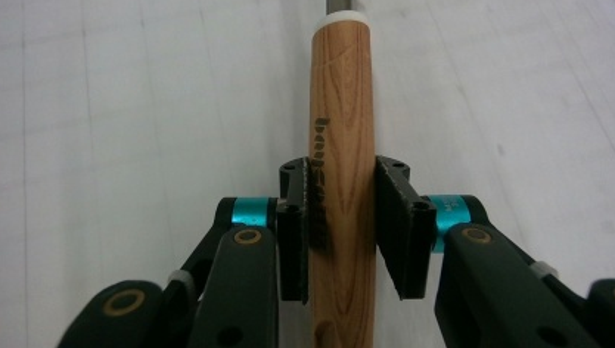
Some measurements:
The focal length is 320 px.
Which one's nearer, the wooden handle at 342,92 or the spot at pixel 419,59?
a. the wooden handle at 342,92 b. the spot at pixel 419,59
a. the wooden handle at 342,92
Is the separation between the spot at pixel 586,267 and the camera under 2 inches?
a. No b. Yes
a. No
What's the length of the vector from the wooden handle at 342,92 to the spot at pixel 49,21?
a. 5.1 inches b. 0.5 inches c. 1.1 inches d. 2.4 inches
a. 5.1 inches
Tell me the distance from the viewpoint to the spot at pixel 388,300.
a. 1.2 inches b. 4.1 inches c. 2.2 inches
b. 4.1 inches
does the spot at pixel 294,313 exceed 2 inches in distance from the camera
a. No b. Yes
b. Yes
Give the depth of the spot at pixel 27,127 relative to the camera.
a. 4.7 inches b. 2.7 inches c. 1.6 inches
a. 4.7 inches
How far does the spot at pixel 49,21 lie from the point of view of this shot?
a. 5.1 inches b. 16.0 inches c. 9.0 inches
a. 5.1 inches
